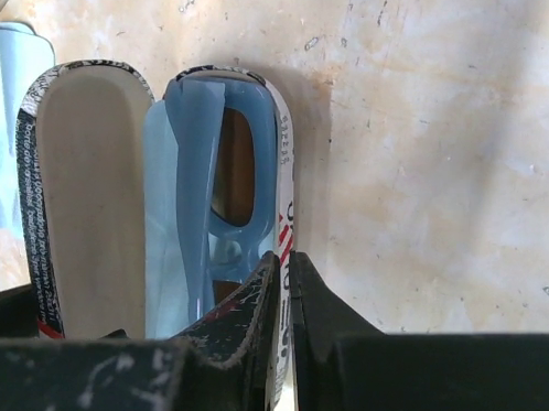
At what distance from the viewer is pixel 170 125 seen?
0.158m

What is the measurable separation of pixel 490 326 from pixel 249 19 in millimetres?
146

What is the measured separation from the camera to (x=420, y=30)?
0.137m

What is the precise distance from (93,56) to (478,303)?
21.3cm

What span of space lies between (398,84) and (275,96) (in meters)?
0.043

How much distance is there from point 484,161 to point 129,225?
5.39 inches

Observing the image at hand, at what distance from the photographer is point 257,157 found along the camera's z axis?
0.518 ft

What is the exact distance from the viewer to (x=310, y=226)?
0.179 m

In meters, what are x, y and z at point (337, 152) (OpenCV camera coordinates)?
(0.024, -0.020, 0.164)

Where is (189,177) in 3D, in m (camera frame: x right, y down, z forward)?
(-0.031, -0.010, 0.158)

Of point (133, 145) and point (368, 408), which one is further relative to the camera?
point (133, 145)

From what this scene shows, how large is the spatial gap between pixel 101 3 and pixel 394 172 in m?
0.164

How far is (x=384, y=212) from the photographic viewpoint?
16.0cm

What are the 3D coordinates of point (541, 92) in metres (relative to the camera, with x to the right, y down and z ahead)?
(0.080, -0.034, 0.123)

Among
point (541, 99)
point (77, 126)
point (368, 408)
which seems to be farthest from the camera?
point (77, 126)

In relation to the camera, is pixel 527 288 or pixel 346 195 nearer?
pixel 527 288

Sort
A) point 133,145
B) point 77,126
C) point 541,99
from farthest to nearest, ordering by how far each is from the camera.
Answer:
point 133,145
point 77,126
point 541,99

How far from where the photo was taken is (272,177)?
0.523 feet

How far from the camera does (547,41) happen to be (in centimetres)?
11.9

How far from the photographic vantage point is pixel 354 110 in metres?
0.156

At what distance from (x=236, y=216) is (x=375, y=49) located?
8.0cm

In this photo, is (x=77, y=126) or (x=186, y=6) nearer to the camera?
(x=77, y=126)

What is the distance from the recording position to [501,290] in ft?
0.470
